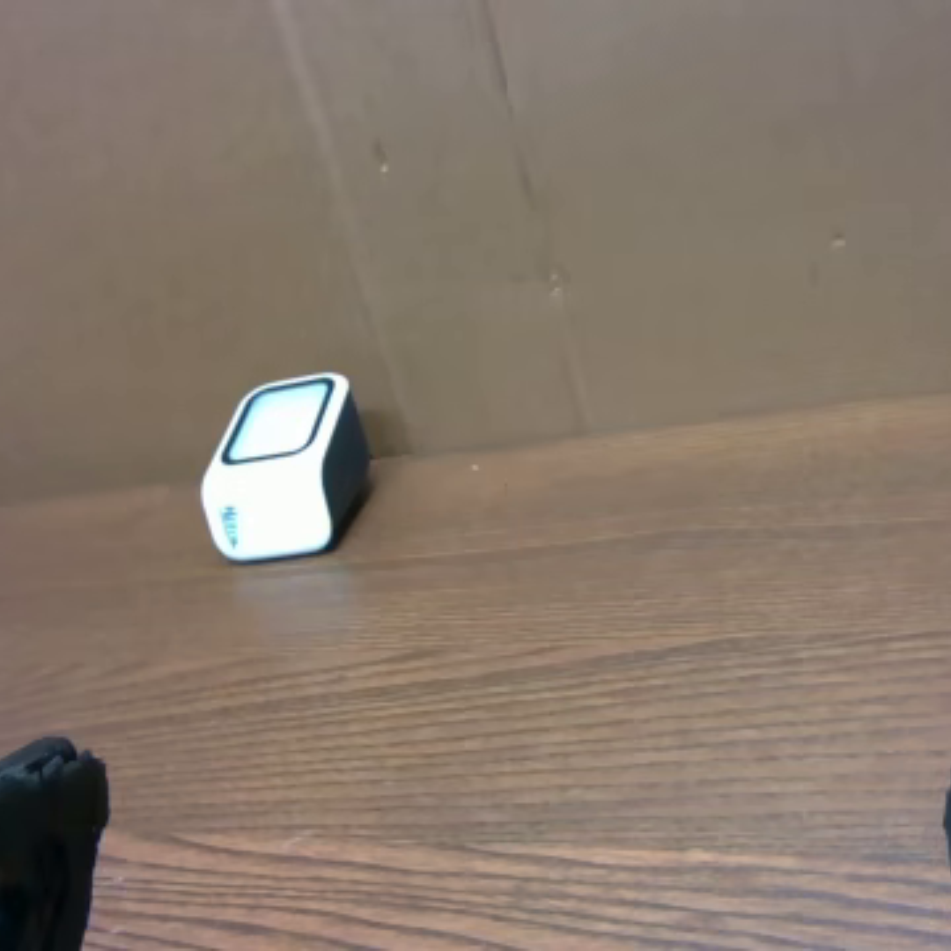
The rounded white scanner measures 12.3 centimetres across.
